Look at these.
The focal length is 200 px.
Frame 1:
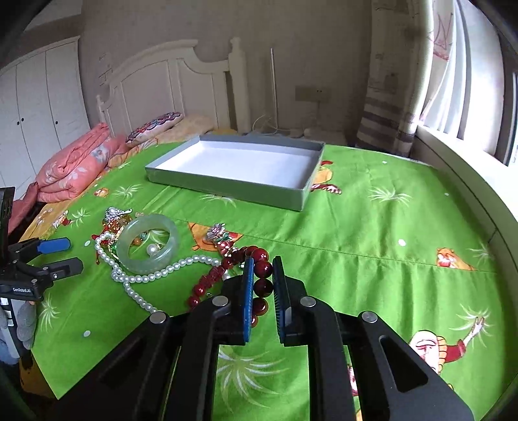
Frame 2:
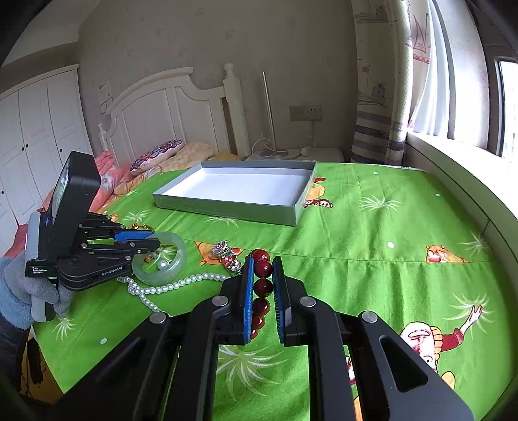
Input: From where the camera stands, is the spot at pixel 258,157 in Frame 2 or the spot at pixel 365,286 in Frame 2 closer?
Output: the spot at pixel 365,286 in Frame 2
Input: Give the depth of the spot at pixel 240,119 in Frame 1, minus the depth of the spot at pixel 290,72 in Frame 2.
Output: 18.1 centimeters
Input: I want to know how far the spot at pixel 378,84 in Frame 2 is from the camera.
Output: 52.5 centimeters
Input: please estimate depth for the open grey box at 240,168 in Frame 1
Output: 33.1 centimeters
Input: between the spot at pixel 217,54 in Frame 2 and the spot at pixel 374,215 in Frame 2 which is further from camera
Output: the spot at pixel 217,54 in Frame 2
